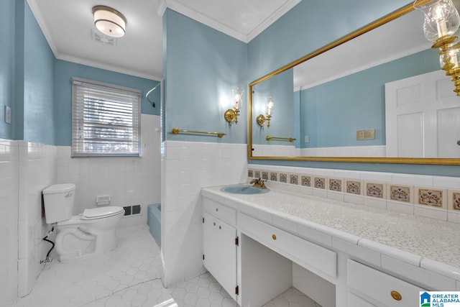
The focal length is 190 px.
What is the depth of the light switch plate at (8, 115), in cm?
138.6
